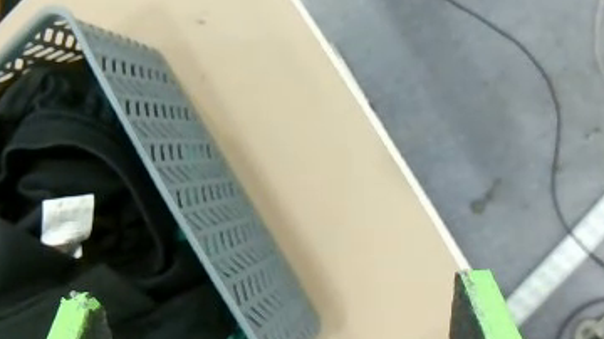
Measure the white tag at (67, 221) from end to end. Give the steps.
Real span ≈ 3.5 cm
Endpoints: (66, 252), (69, 196)
Span in pixels = √((69 - 66)² + (252 - 196)²) = 56 px
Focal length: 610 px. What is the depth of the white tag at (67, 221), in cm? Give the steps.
Depth = focal length · real span / span in pixels = 610 · 3.5 / 56 = 38.1 cm
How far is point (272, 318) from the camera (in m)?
0.38
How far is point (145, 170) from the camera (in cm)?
37.7
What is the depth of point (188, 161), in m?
0.41
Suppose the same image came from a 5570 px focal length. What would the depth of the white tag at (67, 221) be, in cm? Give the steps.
Depth = focal length · real span / span in pixels = 5570 · 3.5 / 56 = 348.1 cm
